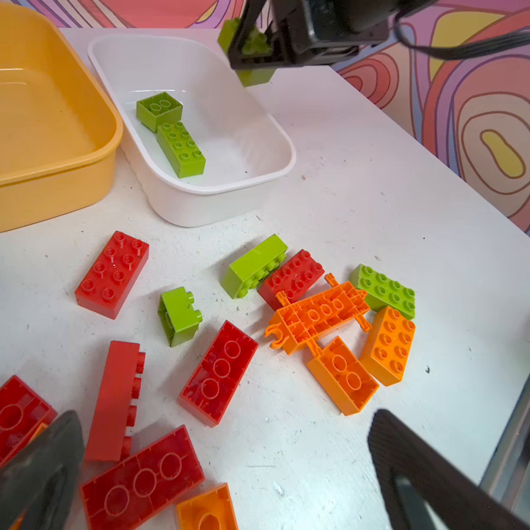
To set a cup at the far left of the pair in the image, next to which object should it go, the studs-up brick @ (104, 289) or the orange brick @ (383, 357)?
The studs-up brick
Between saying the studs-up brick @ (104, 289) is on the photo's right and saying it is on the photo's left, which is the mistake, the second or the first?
The first
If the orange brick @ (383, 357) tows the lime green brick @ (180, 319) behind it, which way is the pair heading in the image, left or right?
Right
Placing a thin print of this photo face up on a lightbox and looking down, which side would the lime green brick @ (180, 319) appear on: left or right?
Left
